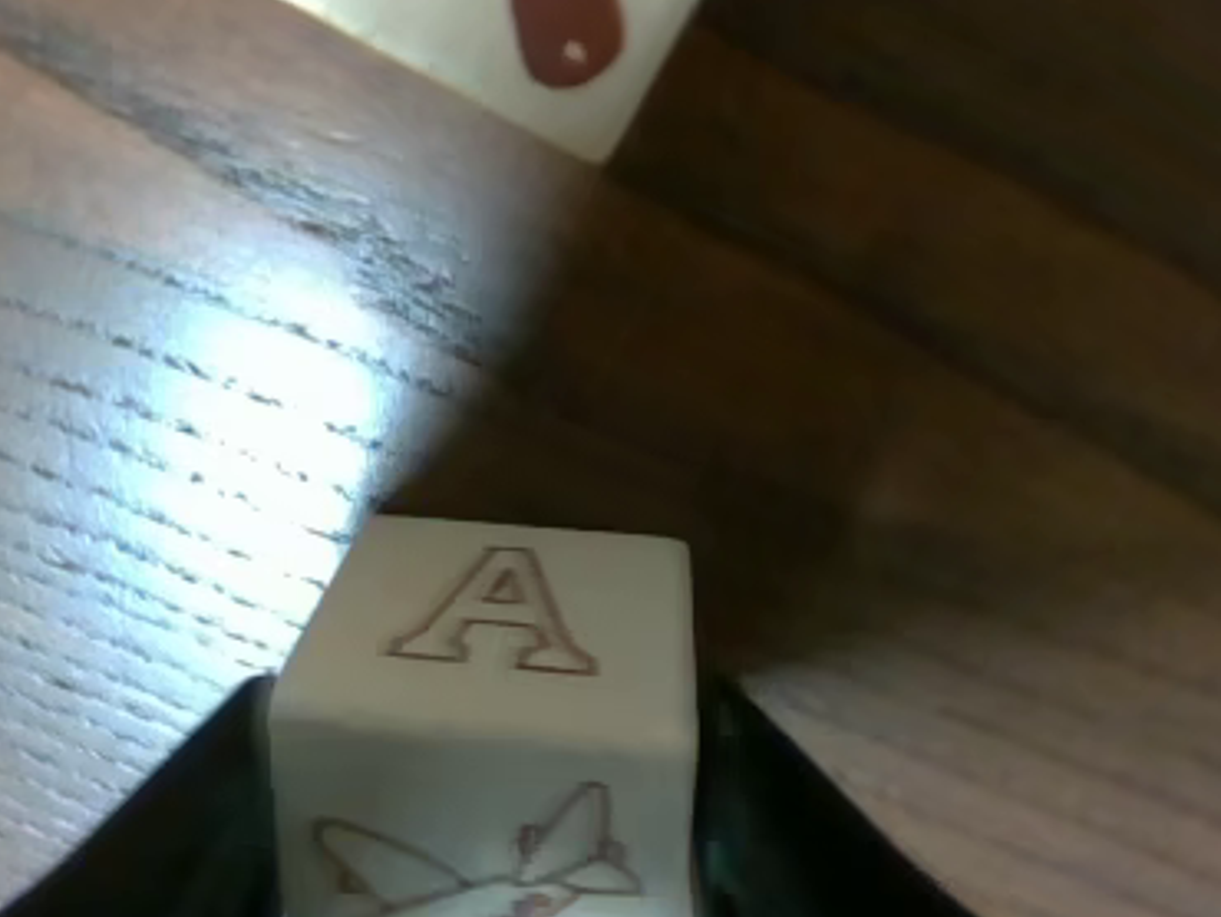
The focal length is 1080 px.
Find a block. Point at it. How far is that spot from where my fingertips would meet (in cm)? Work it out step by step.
Where the fingertips would meet: pixel (469, 768), depth: about 9.5 cm
Block: pixel (486, 687), depth: about 7.9 cm
Ahead = object depth - fingertip depth = 7.9 - 9.5 = -1.6 cm
Right of the fingertips: about 0.1 cm
Down from the fingertips: about -1.2 cm
Total distance = sqrt(ahead^2 + right^2 + down^2) = sqrt((-1.6)^2 + 0.1^2 + (-1.2)^2) = 2.0 cm
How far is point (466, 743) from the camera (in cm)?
7.6
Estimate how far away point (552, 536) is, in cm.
9.9
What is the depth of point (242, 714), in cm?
8.4
